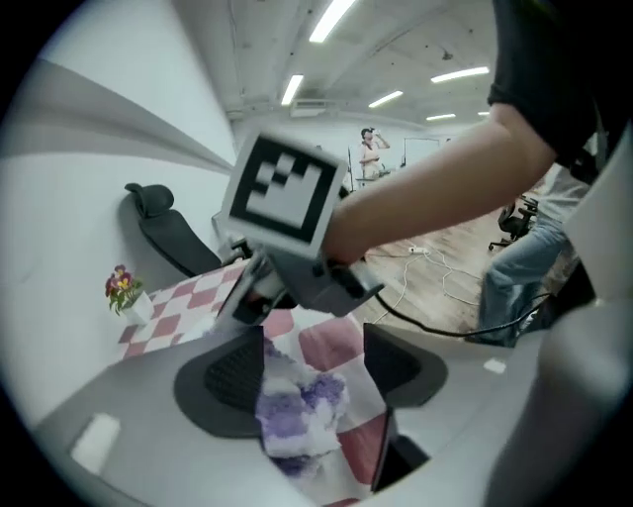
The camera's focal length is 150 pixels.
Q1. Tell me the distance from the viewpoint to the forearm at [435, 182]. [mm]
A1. roughly 101 millimeters

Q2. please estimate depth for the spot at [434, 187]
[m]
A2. roughly 0.10 meters

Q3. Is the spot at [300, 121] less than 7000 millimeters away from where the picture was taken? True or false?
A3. true

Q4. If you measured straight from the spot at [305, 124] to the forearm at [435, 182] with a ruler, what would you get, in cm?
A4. roughly 543 centimeters

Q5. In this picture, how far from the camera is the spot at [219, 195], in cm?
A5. roughly 178 centimeters

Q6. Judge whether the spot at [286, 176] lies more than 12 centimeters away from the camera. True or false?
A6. false

